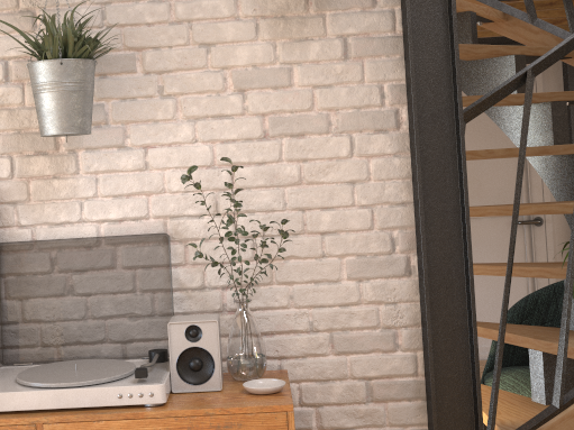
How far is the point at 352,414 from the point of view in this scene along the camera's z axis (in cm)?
295

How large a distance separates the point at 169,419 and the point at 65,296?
1.98 feet

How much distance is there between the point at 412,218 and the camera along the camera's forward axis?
293cm

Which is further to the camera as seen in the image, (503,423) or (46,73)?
(503,423)

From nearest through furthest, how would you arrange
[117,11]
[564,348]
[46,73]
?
[46,73] < [117,11] < [564,348]

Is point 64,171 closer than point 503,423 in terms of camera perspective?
Yes

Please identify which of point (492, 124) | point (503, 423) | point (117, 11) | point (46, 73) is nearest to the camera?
point (46, 73)

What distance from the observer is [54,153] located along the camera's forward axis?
9.47ft

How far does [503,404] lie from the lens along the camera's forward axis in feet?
12.0

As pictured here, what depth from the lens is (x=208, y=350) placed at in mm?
2654

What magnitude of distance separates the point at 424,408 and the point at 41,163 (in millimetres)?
1324

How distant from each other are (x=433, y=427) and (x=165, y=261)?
0.89 meters

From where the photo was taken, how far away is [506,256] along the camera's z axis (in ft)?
25.3

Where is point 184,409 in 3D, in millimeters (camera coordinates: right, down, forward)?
(-254, 480, 2480)

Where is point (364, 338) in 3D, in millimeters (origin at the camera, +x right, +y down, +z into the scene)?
(222, 357, 2941)

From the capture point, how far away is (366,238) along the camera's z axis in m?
2.93

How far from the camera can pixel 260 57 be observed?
2893 millimetres

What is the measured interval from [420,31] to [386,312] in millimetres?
815

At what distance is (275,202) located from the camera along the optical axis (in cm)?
291

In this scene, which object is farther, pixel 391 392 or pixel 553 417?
pixel 553 417

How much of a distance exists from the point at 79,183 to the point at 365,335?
946 mm

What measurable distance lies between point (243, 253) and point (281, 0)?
0.75 m

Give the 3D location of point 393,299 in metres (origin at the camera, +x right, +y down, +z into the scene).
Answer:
(0.31, 0.24, 2.94)
